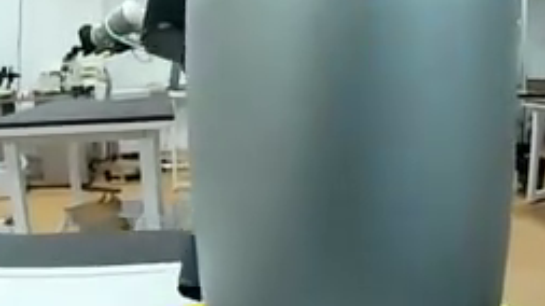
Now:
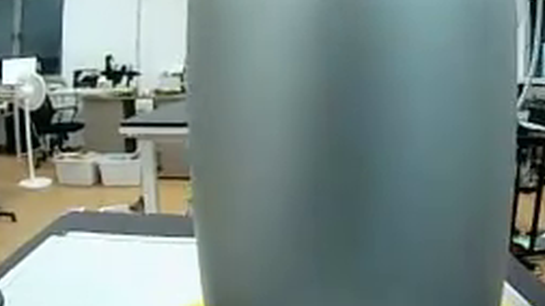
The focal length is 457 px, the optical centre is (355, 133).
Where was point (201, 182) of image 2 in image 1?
moved
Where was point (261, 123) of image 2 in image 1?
moved
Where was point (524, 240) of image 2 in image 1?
hidden
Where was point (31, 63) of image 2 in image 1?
out of view
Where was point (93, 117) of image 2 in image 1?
out of view
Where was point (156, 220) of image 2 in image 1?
out of view
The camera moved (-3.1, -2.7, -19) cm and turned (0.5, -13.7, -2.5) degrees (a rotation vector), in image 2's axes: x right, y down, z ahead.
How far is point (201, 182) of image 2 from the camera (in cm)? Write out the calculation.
In image 1: it moved, so can't triangulate
Depth by eye ≈ 7.2 cm
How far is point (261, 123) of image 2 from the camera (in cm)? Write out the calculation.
In image 1: it moved, so can't triangulate
Depth by eye ≈ 6.3 cm
